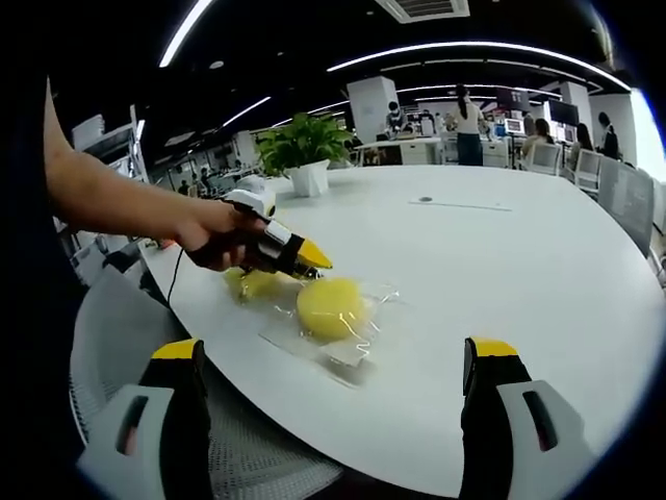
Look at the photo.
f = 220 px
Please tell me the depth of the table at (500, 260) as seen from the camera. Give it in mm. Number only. 280
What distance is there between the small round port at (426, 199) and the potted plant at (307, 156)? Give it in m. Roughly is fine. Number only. 0.45
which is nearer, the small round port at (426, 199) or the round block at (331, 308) round block
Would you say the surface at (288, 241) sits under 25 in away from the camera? yes
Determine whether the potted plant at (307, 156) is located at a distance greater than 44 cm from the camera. yes
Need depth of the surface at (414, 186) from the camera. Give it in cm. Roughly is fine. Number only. 71
